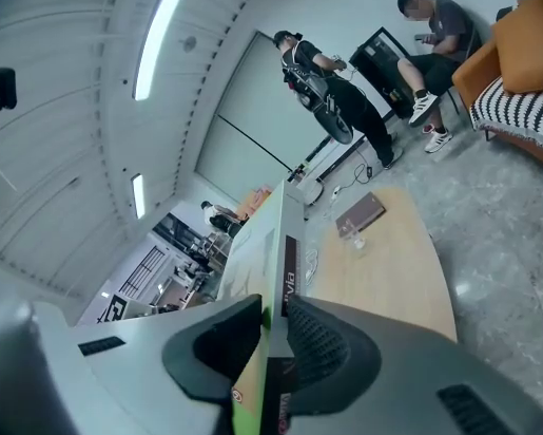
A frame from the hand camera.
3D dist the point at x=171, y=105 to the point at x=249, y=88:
1.5 meters
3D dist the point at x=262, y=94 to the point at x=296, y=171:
1.6 meters
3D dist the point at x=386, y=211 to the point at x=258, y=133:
3.1 meters
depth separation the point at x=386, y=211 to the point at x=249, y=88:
1.9 meters
